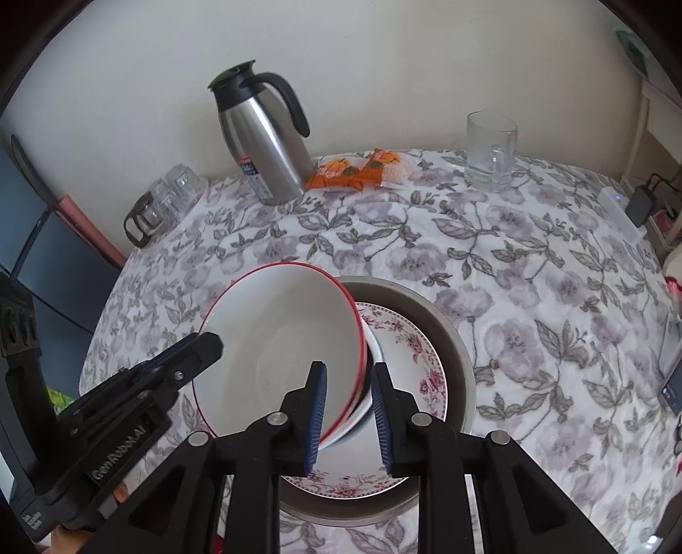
**Question:** Guess how far the floral plate is from the lens. Reply in plain English. If it isn't there, say "n/a".
**Answer:** The scene depth at the floral plate is 23.3cm.

**Question:** Estimate the camera's range to the jug at (269,137). Reply in plain English. If it isn't there, say "n/a".
**Answer:** The picture puts the jug at (269,137) at a depth of 35.5cm.

**Question:** What's the camera depth reading for the steel pan at (460,354)? Reply in plain English. If it isn't there, say "n/a".
**Answer:** The depth of the steel pan at (460,354) is 20.0cm.

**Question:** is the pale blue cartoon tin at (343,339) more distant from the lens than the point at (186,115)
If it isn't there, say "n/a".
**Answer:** n/a

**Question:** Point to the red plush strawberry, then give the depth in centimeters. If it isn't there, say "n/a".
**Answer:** n/a

